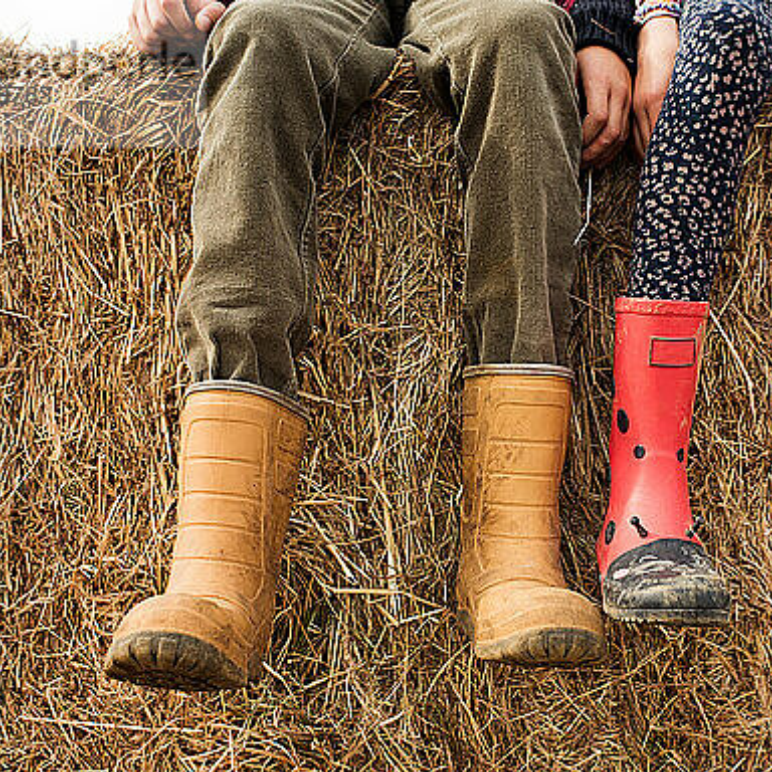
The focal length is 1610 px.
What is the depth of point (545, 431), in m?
1.300
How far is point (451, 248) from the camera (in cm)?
138.9
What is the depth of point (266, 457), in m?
1.255
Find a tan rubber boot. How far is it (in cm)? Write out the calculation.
Position in the image: (218, 545)
Opposite edges: (181, 686), (262, 389)
Size in pixels = √((262 − 181)² + (686 − 389)²) = 308 px
Real size ≈ 23.7 cm
Depth = focal length × real size ÷ size in pixels = 1610 × 23.7 ÷ 308 = 123.9 cm
